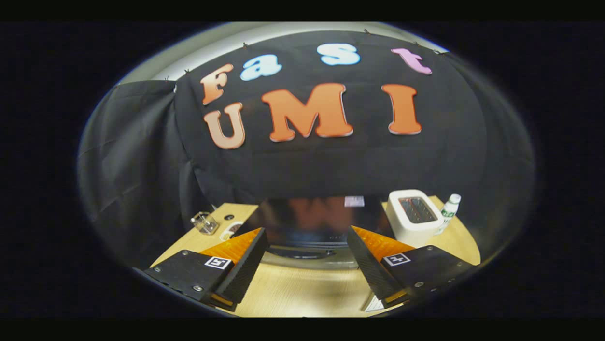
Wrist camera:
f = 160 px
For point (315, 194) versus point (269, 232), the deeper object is point (315, 194).
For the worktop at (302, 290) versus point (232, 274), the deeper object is the worktop at (302, 290).
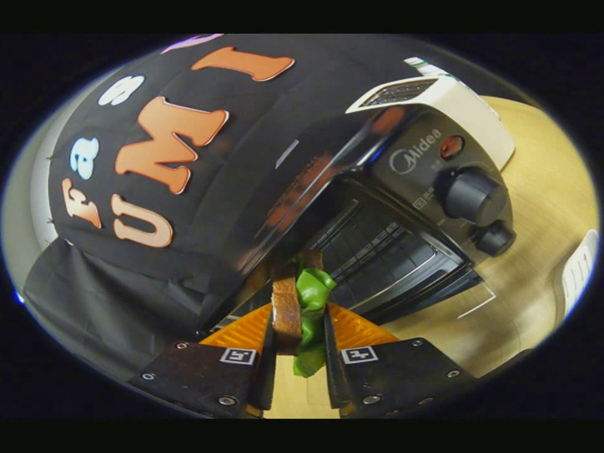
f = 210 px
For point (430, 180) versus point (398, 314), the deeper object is point (398, 314).
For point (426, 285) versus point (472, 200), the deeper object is point (426, 285).
